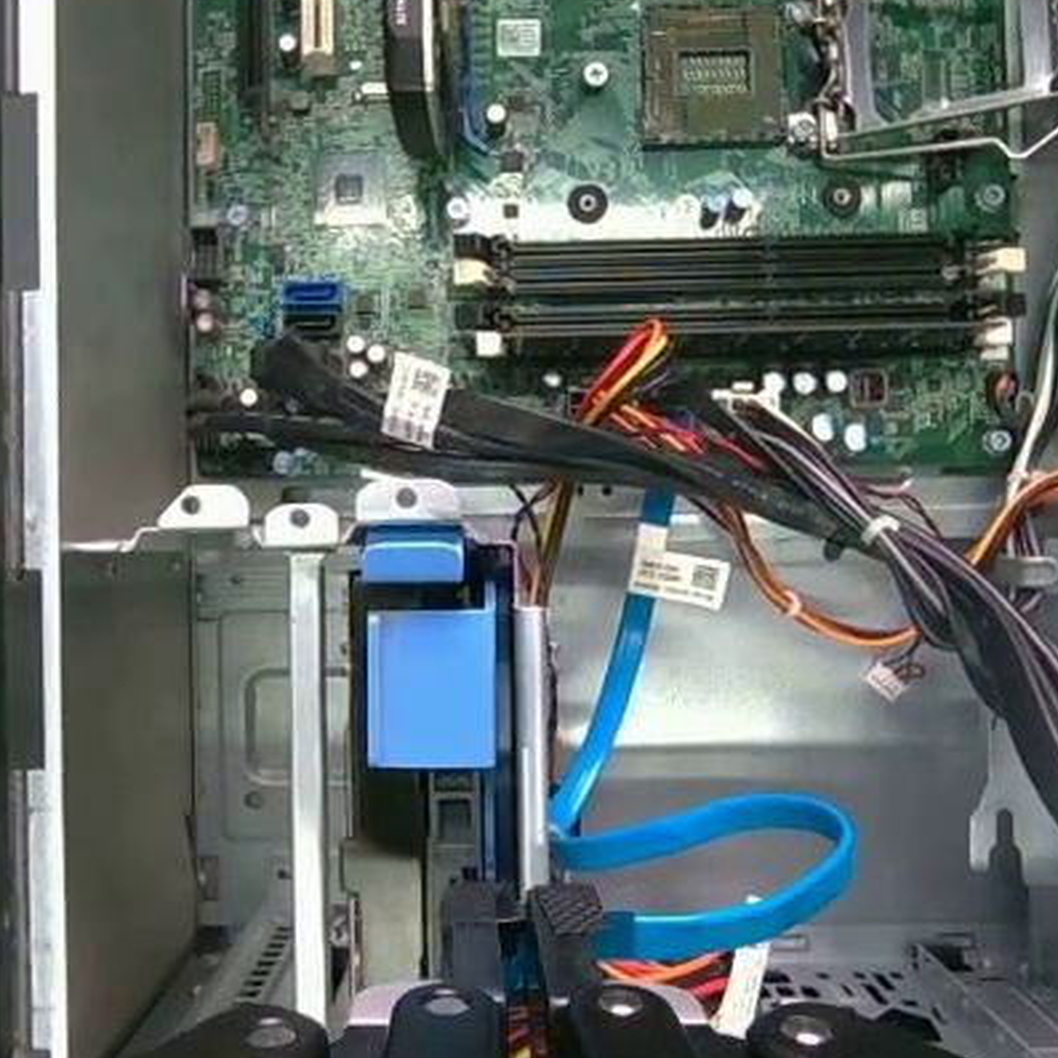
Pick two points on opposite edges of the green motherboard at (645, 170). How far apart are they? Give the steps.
Real span ≈ 24.2 cm
Endpoints: (193, 168), (1009, 173)
Span in pixels = √((1009 − 193)² + (173 − 168)²) = 816 px
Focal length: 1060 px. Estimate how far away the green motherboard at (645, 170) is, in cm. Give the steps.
Distance = focal length × real span / span in pixels = 1060 × 24.2 / 816 = 31.4 cm
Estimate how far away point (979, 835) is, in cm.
26.6
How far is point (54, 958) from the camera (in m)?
0.167
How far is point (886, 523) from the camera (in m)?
0.245
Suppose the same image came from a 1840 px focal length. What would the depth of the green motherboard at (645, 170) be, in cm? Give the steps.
Distance = focal length × real span / span in pixels = 1840 × 24.2 / 816 = 54.6 cm
